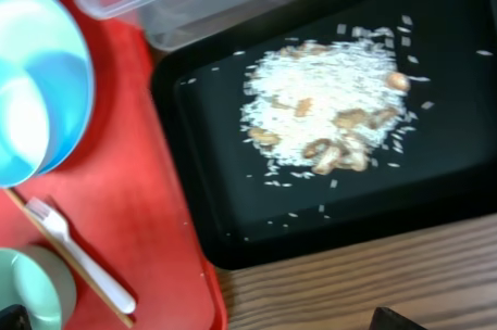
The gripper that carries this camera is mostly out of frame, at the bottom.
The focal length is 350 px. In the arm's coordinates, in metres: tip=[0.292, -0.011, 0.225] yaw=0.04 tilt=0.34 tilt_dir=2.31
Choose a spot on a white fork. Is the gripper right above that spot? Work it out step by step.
White fork: pixel (53, 221)
Spot straight below the gripper: (259, 191)
Gap right in the picture ≈ -0.216 m
Gap up in the picture ≈ -0.041 m
Picture right, in the arm's axes = (cos(yaw), sin(yaw)) = (cos(0.04), sin(0.04)) = (0.999, 0.040)
Picture up, in the arm's axes = (-sin(yaw), cos(yaw)) = (-0.040, 0.999)
Move = gap right × picture right + gap up × picture up = -0.216 × (0.999, 0.040) + (-0.041) × (-0.040, 0.999) = (-0.214, -0.050) m
New position = tip + move = (0.292, -0.011) + (-0.214, -0.050) = (0.078, -0.061) m
Distance to move = √((-0.214)² + (-0.050)²) = 0.220 m
Lined up (within 0.02 m)? 0.220 ≥ 0.02, so no
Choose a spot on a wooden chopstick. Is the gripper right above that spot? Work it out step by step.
Wooden chopstick: pixel (14, 197)
Spot straight below the gripper: (259, 191)
Gap right in the picture ≈ -0.263 m
Gap up in the picture ≈ -0.017 m
Picture right, in the arm's axes = (cos(yaw), sin(yaw)) = (cos(0.04), sin(0.04)) = (0.999, 0.040)
Picture up, in the arm's axes = (-sin(yaw), cos(yaw)) = (-0.040, 0.999)
Move = gap right × picture right + gap up × picture up = -0.263 × (0.999, 0.040) + (-0.017) × (-0.040, 0.999) = (-0.262, -0.028) m
New position = tip + move = (0.292, -0.011) + (-0.262, -0.028) = (0.030, -0.039) m
Distance to move = √((-0.262)² + (-0.028)²) = 0.263 m
Lined up (within 0.02 m)? 0.263 ≥ 0.02, so no
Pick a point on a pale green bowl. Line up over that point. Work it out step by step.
Pale green bowl: pixel (22, 276)
Spot straight below the gripper: (259, 191)
Gap right in the picture ≈ -0.268 m
Gap up in the picture ≈ -0.111 m
Picture right, in the arm's axes = (cos(yaw), sin(yaw)) = (cos(0.04), sin(0.04)) = (0.999, 0.040)
Picture up, in the arm's axes = (-sin(yaw), cos(yaw)) = (-0.040, 0.999)
Move = gap right × picture right + gap up × picture up = -0.268 × (0.999, 0.040) + (-0.111) × (-0.040, 0.999) = (-0.263, -0.122) m
New position = tip + move = (0.292, -0.011) + (-0.263, -0.122) = (0.029, -0.133) m
Distance to move = √((-0.263)² + (-0.122)²) = 0.290 m
Lined up to begin with (within 0.02 m)? 0.290 ≥ 0.02, so no
